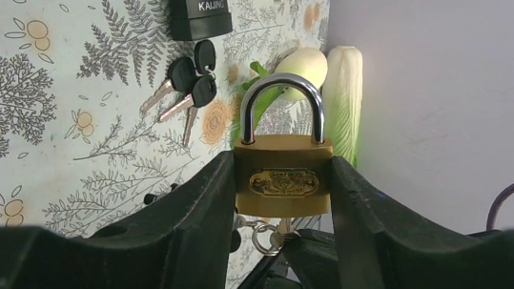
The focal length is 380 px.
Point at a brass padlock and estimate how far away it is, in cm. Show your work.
Position in the image: (279, 169)
Edges: (283, 73), (283, 216)
Size in pixels = 216 - 73 = 143 px
Actual size ≈ 5.4 cm
Depth = focal length × actual size / size in pixels = 380 × 5.4 / 143 = 14.3 cm
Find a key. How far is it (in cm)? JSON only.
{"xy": [182, 76], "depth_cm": 30.6}
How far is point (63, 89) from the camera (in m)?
0.21
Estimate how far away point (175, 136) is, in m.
0.32
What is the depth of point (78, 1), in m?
0.22
